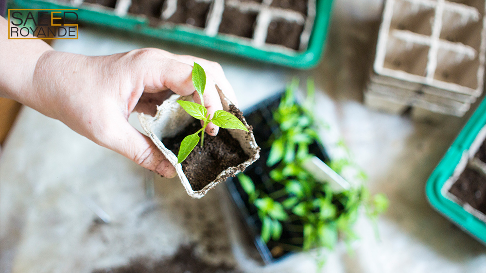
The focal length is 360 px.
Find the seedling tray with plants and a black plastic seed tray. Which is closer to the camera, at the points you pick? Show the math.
Seedling tray with plants: pixel (292, 186), depth ≈ 36.9 cm
Black plastic seed tray: pixel (262, 175), depth ≈ 42.2 cm
Depths: 36.9 < 42.2
Answer: seedling tray with plants
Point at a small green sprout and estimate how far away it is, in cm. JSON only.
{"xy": [203, 116], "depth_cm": 21.7}
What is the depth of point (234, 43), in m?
0.446
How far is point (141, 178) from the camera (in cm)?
44.8
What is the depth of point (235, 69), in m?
0.504
